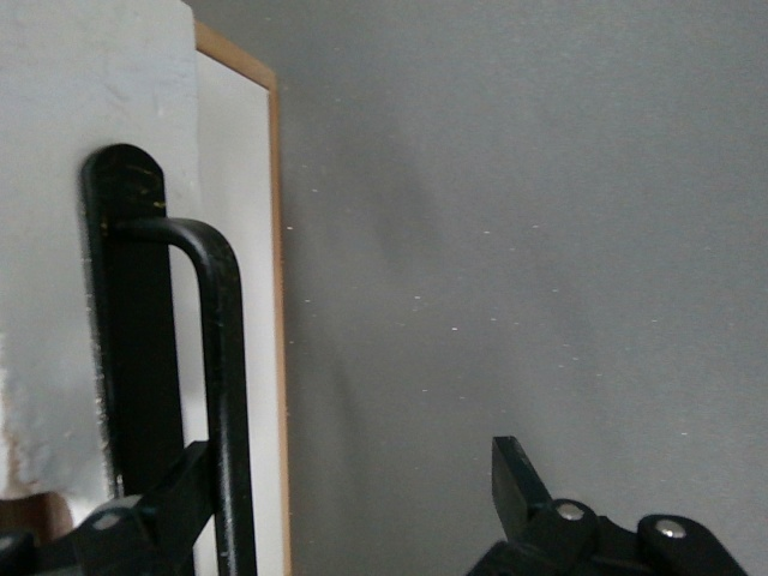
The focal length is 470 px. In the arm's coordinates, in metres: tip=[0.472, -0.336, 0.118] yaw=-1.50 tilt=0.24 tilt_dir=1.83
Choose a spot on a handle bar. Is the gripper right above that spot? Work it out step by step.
Handle bar: at (228, 384)
Going straight down, the gripper lands at: (420, 365)
Gap right in the image: about -0.024 m
Gap up in the image: about 0.042 m (measured parallel to the ground, though from here the point appears below the landing spot)
Image right, in the arm's axes = (cos(yaw), sin(yaw)) = (cos(-1.50), sin(-1.50)) = (0.071, -0.997)
Image up, in the arm's axes = (-sin(yaw), cos(yaw)) = (0.997, 0.071)
Move = gap right * image right + gap up * image up = -0.024 * (0.071, -0.997) + 0.042 * (0.997, 0.071) = (0.040, 0.027) m
New position = tip + move = (0.472, -0.336) + (0.040, 0.027) = (0.512, -0.309) m
Length of the move = sqrt(0.040^2 + 0.027^2) = 0.048 m
Lined up (within 0.02 m)? 0.048 >= 0.02, so no
